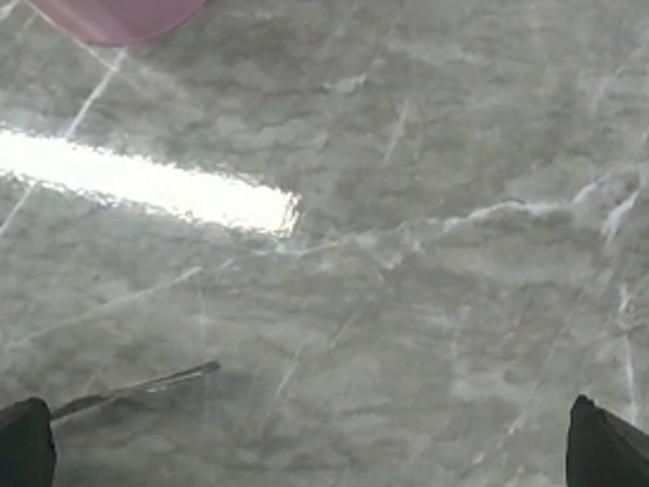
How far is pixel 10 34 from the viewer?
425 mm

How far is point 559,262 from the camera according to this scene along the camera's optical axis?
0.374m

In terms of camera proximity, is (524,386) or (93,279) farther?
(93,279)

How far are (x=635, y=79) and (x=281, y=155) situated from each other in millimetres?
147

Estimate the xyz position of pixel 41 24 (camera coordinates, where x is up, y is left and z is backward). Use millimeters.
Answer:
(97, 126, -423)

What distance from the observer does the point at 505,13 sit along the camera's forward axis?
39.0cm

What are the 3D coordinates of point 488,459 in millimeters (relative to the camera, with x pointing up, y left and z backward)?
(-87, -66, -369)

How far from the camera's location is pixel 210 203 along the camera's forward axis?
401mm

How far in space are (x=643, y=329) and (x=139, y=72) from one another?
23.8 cm

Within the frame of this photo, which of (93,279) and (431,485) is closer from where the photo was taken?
(431,485)

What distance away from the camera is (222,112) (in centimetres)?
40.5

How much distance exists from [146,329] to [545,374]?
0.550 feet

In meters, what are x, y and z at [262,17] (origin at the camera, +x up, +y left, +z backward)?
(0.096, 0.026, -0.407)

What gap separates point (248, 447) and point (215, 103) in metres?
0.147

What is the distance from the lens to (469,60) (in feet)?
1.280

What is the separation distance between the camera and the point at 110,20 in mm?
389

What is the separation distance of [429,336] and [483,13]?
0.135 meters

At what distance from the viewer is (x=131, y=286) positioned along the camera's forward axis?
40.2cm

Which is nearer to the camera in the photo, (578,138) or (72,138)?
(578,138)

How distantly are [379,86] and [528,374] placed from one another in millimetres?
134

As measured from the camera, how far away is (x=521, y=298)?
37.5 cm
